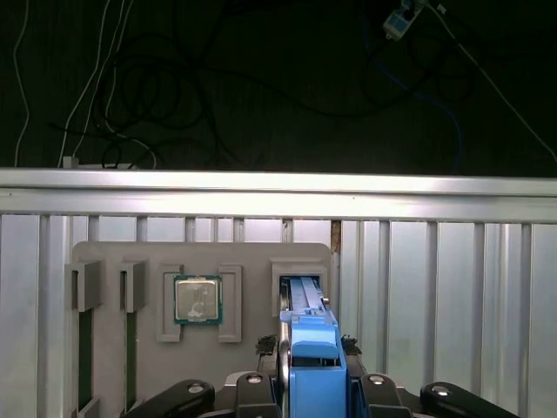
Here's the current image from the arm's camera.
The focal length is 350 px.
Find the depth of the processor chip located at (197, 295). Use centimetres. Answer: 26.1 cm
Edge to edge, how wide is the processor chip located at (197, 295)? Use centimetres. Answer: 3.6 cm
